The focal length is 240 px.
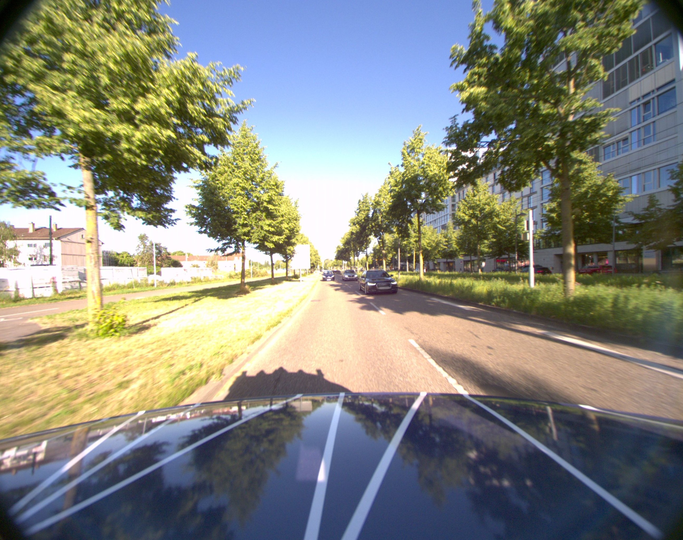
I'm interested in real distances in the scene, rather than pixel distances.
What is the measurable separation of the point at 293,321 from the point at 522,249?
133ft

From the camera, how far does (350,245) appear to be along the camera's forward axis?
44746 mm

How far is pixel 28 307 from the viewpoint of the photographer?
39.2 feet

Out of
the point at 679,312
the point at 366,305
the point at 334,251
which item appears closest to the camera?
the point at 679,312

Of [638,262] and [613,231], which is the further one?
[638,262]

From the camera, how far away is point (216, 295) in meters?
16.1

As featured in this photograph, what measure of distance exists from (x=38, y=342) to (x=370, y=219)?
22517 millimetres

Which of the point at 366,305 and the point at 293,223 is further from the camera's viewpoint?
the point at 293,223

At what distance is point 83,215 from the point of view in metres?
5.55

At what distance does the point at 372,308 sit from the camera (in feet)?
33.1

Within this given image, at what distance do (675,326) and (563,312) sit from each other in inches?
71.7

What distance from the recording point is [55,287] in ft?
49.8

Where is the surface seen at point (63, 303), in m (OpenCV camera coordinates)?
(-15.67, 1.72, 13.45)

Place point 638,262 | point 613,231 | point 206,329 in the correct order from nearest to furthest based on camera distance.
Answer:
point 206,329
point 613,231
point 638,262

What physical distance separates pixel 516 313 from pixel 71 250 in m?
79.0

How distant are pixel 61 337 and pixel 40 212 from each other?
3.30 metres

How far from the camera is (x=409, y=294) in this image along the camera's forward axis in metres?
14.2

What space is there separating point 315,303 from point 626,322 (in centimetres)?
1036

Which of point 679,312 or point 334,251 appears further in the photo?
point 334,251

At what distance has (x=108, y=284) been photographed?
1940cm

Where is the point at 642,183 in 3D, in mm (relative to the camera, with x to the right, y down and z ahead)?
(38149, -11285, 30574)

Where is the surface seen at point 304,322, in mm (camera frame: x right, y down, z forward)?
(-1279, 1644, 7939)

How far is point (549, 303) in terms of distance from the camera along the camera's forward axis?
695cm
